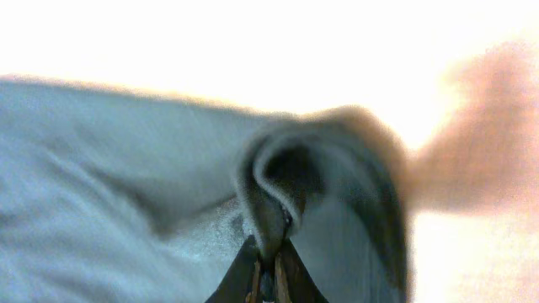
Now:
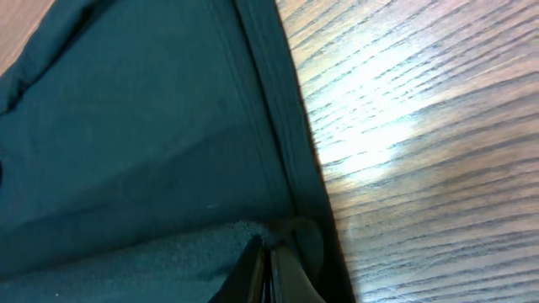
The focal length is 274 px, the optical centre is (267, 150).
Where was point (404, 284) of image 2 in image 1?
out of view
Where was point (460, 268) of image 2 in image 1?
out of view
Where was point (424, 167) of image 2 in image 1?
out of view
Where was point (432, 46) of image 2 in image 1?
out of view
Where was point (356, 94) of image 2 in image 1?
out of view
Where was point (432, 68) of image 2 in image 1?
out of view
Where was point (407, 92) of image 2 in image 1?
out of view
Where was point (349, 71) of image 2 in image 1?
out of view
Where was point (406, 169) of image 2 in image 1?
out of view
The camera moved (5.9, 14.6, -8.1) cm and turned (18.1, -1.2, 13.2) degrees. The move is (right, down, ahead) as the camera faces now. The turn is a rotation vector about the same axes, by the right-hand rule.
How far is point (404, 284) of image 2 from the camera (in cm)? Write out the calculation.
Match in image 1: out of view, so can't triangulate
Depth by eye ≈ 14.3 cm
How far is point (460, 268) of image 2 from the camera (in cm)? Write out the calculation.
Match in image 1: out of view, so can't triangulate
Depth by eye ≈ 13.2 cm
